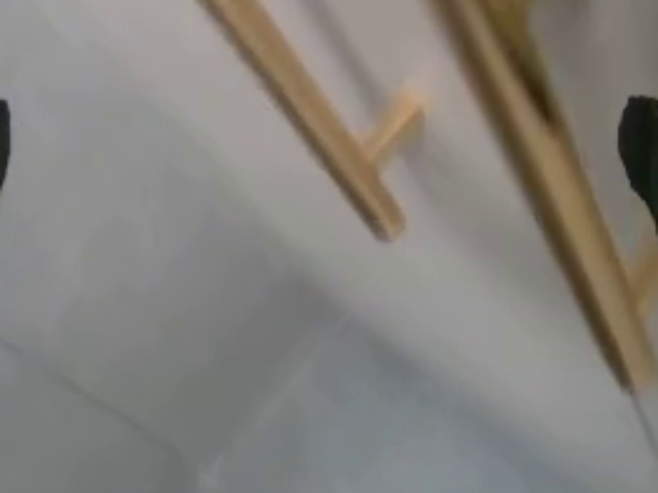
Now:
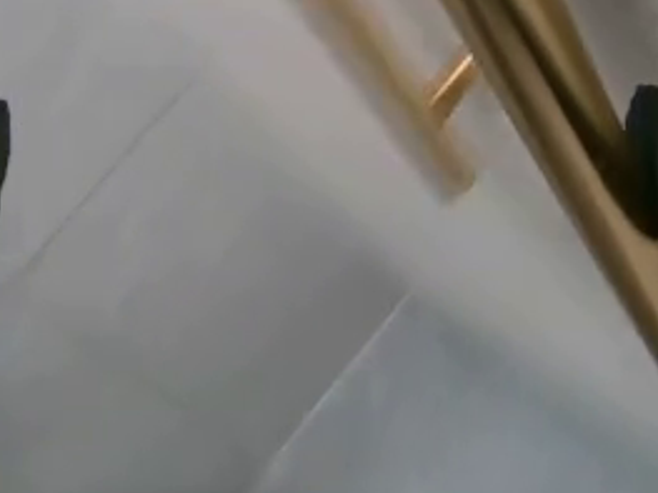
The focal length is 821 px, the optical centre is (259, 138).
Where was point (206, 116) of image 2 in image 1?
[151, 139]
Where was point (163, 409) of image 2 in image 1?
[103, 420]
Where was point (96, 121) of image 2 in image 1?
[45, 143]
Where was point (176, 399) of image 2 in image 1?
[115, 410]
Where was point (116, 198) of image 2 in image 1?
[62, 217]
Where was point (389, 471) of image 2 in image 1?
[319, 479]
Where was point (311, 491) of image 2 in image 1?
out of view
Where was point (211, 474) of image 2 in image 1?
[148, 483]
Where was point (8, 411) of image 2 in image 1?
out of view
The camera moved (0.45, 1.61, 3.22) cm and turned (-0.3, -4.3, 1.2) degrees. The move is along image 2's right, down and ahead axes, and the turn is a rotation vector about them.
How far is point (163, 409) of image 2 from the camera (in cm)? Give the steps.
Same point in image 1: (103, 420)
Lens distortion: small
Corrected for the turn = (103, 420) rotated by (0.3, 4.3, -1.2) degrees = (172, 415)
Parallax in x = 172 − 163 = 9 px, too small to triangulate
Depth by eye ≈ 76.6 cm
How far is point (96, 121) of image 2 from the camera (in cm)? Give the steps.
Same point in image 1: (45, 143)
Lens distortion: small
Corrected for the turn = (45, 143) rotated by (0.3, 4.3, -1.2) degrees = (110, 142)
Parallax in y = 142 − 121 = 21 px
Pixels from centre = 142 − 138 = 4 px
Depth = (focal length × move down − pixels from centre × move ahead) / parallax = (821 × 1.61 − 4 × 3.22) / 21 = (1321.81 − 12.88) / 21 = 1308.93 / 21 = 62.3 cm
